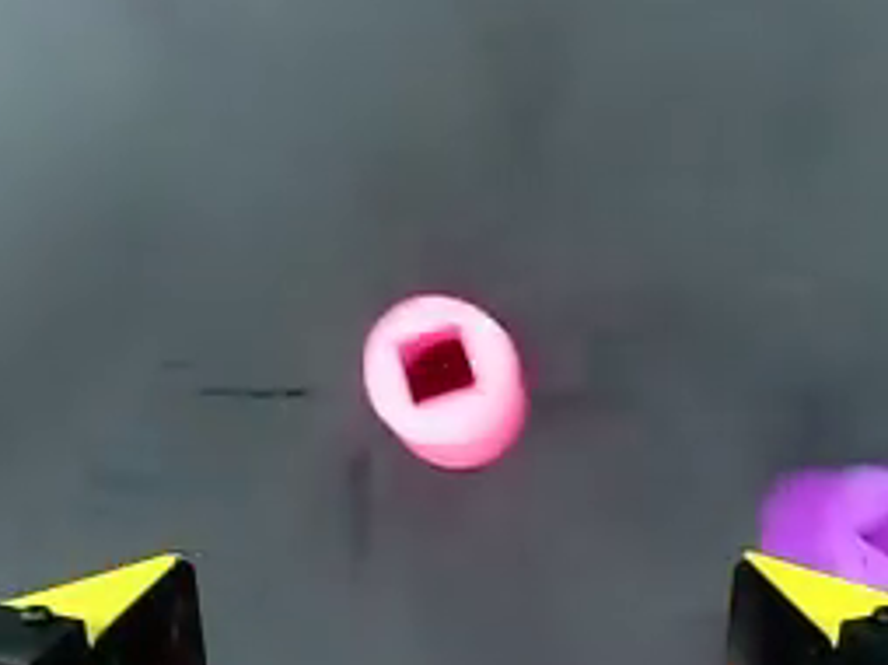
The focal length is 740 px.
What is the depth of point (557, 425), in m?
0.216
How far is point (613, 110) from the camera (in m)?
0.241
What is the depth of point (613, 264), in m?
0.227
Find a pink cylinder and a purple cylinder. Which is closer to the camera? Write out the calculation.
Pink cylinder: pixel (442, 369), depth ≈ 18.2 cm
Purple cylinder: pixel (847, 523), depth ≈ 16.0 cm
Comparison: 16.0 < 18.2
Closer: purple cylinder
